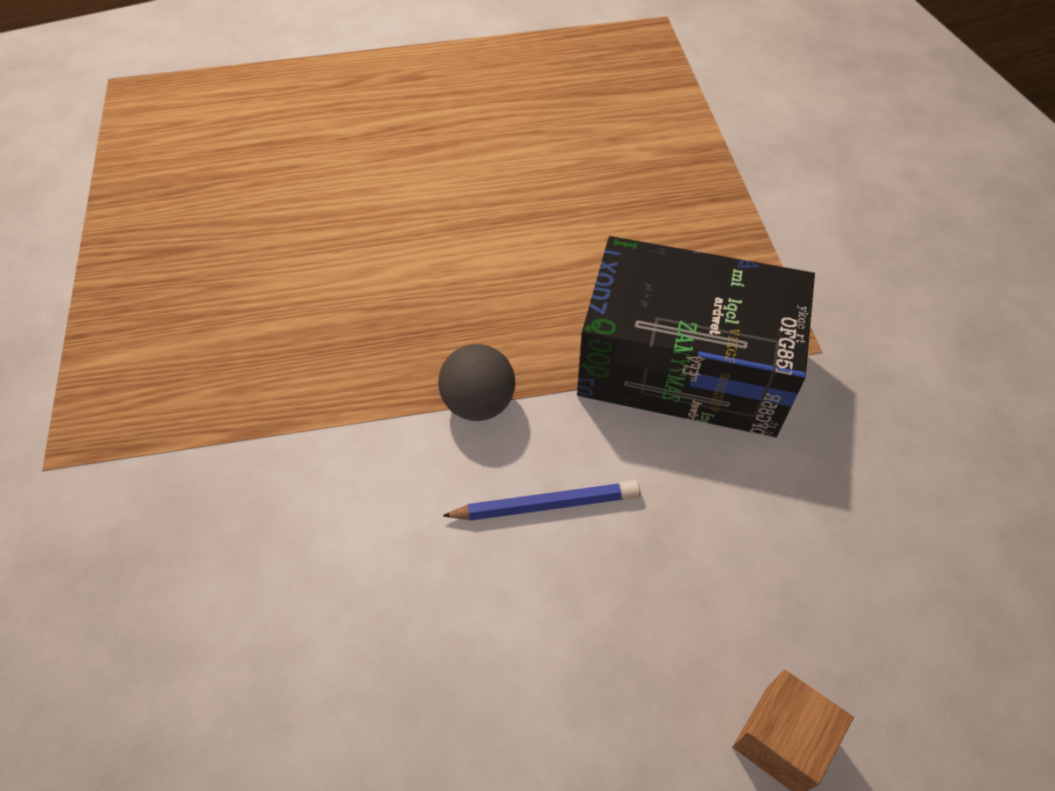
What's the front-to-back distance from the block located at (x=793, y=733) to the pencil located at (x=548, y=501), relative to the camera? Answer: From the camera, the pencil located at (x=548, y=501) is more distant than the block located at (x=793, y=733) by 0.086 m.
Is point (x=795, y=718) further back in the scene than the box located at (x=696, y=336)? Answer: No.
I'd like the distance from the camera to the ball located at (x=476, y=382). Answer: By my estimate, the ball located at (x=476, y=382) is 0.435 m from the camera.
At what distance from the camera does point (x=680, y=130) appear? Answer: The z-distance from the camera to point (x=680, y=130) is 0.603 m.
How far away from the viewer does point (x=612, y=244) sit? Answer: In this image, the depth of point (x=612, y=244) is roughly 0.459 m.
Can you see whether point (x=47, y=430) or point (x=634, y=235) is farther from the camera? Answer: Between point (x=47, y=430) and point (x=634, y=235), the one lying at greater depth is point (x=634, y=235).
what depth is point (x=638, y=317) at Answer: The distance between the lens and point (x=638, y=317) is 0.430 m.
